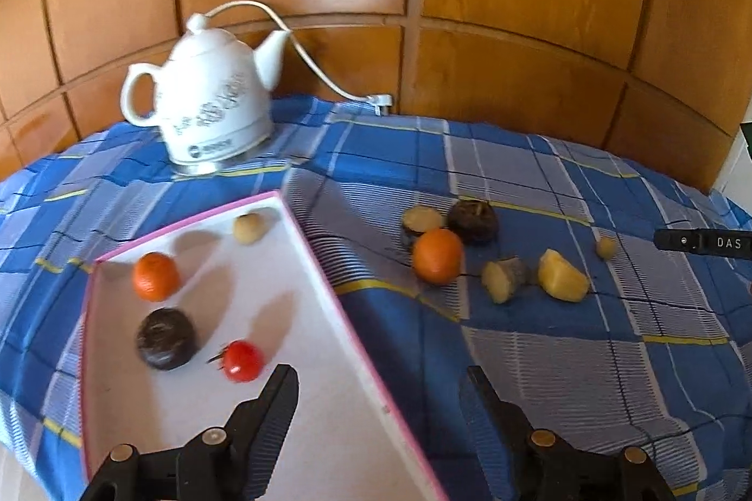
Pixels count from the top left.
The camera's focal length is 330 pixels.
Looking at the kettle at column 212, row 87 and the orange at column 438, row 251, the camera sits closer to the orange.
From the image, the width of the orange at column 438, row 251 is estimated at 3.7 cm.
